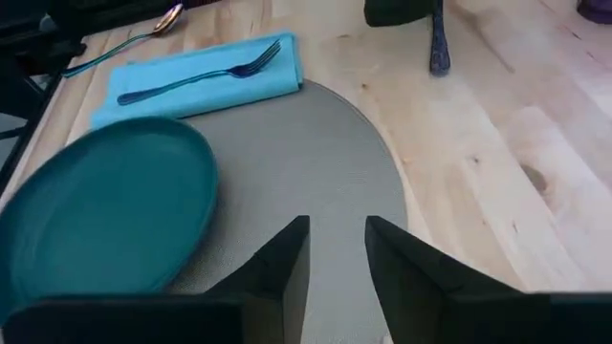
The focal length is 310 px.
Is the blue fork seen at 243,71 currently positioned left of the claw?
yes

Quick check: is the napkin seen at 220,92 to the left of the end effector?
yes

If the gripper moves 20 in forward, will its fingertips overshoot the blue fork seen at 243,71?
yes

